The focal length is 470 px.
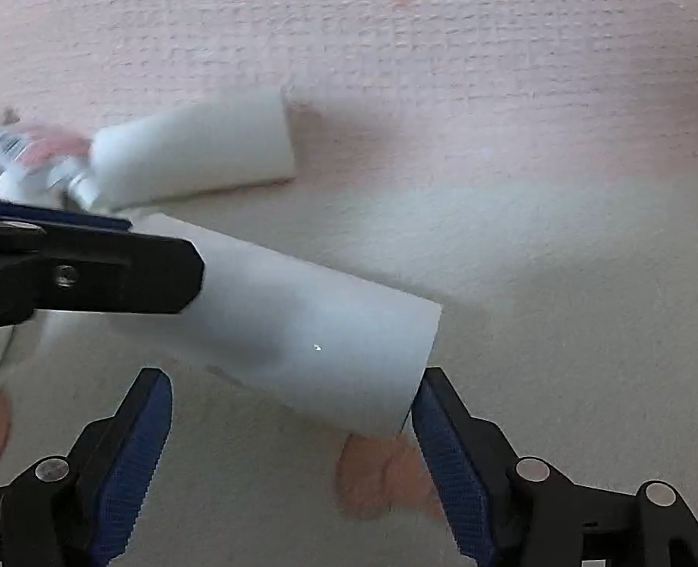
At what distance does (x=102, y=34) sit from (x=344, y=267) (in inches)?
8.02

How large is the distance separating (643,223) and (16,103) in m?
0.403

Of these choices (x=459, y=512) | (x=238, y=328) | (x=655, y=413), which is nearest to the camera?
(x=459, y=512)

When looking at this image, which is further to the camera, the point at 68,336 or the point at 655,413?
the point at 68,336

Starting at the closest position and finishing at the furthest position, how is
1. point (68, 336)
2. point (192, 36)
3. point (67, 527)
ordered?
point (67, 527) → point (68, 336) → point (192, 36)

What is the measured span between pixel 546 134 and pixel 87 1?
284 mm

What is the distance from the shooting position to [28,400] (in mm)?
171

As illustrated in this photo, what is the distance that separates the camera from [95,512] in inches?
2.45

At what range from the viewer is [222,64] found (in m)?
0.237

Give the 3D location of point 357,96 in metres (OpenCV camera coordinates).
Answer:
(0.006, -0.102, 0.244)

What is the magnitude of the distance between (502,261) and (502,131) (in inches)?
3.26

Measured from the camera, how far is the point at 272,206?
22.9cm

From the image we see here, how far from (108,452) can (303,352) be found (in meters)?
0.053

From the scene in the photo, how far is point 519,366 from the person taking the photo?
0.575 feet

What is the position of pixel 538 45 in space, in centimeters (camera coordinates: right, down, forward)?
(11.3, -13.2, 23.0)

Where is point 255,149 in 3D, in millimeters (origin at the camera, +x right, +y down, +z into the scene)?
(-44, -64, 217)

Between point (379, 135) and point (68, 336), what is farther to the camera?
point (379, 135)

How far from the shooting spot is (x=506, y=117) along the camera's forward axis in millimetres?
242

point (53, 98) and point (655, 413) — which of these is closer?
point (655, 413)

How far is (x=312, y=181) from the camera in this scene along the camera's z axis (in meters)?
0.236

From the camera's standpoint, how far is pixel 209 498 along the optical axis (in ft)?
0.498

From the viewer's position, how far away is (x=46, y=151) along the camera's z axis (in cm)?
21.1

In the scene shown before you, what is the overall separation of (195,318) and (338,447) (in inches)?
3.02
